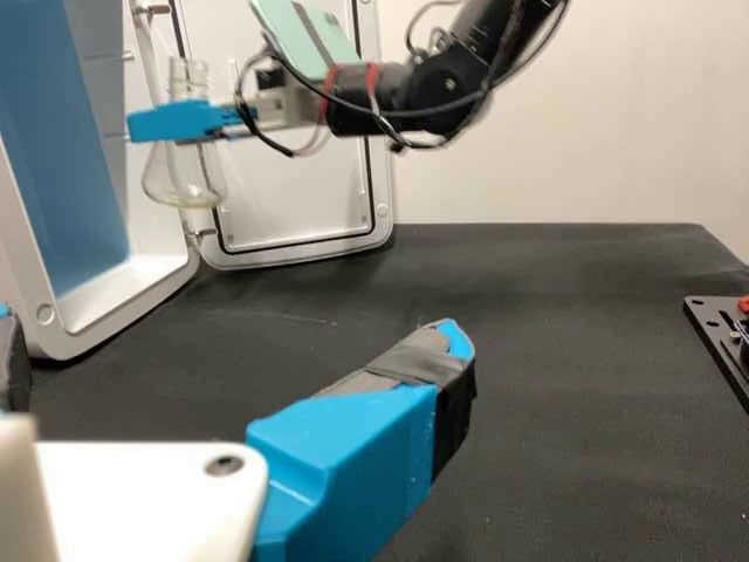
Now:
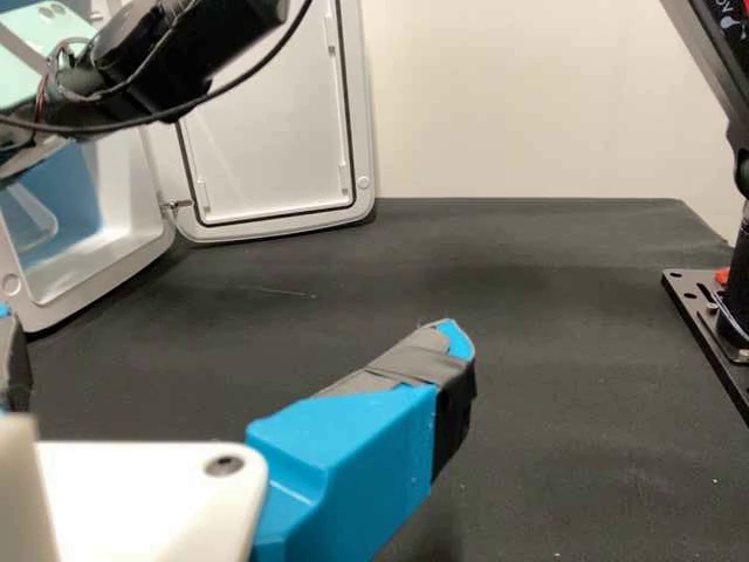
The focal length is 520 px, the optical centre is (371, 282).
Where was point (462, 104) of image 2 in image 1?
[479, 133]
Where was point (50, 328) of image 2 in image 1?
[80, 356]
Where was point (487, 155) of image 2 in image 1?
[504, 181]
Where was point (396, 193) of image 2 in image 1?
[414, 220]
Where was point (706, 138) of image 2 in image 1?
[725, 163]
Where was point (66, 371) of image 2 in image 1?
[95, 398]
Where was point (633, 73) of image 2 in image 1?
[649, 100]
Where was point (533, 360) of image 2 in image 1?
[552, 388]
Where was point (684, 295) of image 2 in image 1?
[706, 323]
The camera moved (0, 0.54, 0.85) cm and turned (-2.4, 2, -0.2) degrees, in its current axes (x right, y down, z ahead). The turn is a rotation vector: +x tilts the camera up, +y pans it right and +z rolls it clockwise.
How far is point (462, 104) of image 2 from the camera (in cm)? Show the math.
Same point in image 1: (479, 133)
Lens distortion: small
Corrected for the turn = (479, 133) rotated by (2.4, -2, 0.2) degrees = (462, 111)
Parallax in y = 111 - 104 = 7 px, too small to triangulate
Estimated depth ≈ 75.6 cm
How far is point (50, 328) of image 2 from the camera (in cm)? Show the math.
Same point in image 1: (80, 356)
Lens distortion: small
Corrected for the turn = (80, 356) rotated by (2.4, -2, 0.2) degrees = (57, 334)
Parallax in x = 57 - 50 = 7 px, too small to triangulate
Estimated depth ≈ 50.4 cm
